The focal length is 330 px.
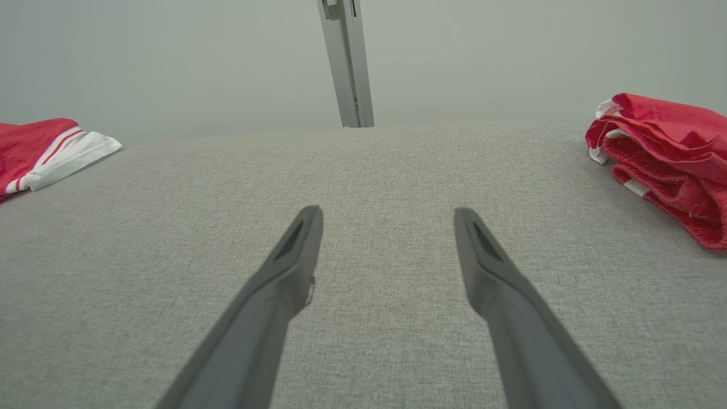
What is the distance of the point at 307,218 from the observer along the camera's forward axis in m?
0.101

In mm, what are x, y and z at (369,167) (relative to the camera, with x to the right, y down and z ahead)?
(6, -38, 338)

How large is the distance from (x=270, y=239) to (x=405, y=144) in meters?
0.190

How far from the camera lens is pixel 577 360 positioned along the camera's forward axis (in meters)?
0.059

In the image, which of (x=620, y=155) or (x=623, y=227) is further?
(x=620, y=155)

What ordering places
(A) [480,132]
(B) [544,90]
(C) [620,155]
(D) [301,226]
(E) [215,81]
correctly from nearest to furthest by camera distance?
(D) [301,226] → (C) [620,155] → (A) [480,132] → (B) [544,90] → (E) [215,81]

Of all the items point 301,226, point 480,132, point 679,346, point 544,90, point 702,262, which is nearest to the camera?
point 301,226

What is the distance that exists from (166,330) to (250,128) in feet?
2.132

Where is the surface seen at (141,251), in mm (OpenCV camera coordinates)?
(-185, 39, 281)

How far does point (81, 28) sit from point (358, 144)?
75.5 centimetres

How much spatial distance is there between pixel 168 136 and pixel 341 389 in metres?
0.865

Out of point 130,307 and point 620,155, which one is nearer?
point 130,307

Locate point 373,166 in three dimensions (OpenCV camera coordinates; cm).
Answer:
(1.0, -3.9, 33.9)

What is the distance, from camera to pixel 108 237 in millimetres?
304

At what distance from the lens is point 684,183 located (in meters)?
0.207

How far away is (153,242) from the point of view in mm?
289

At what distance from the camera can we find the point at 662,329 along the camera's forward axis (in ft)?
0.566

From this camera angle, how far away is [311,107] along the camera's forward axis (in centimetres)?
74.5

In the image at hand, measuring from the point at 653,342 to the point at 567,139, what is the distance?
23.7cm

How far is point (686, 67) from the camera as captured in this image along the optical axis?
22.95 inches

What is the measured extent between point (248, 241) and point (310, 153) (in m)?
0.149

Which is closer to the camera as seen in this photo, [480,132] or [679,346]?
[679,346]

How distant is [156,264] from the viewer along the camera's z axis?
26.6 cm
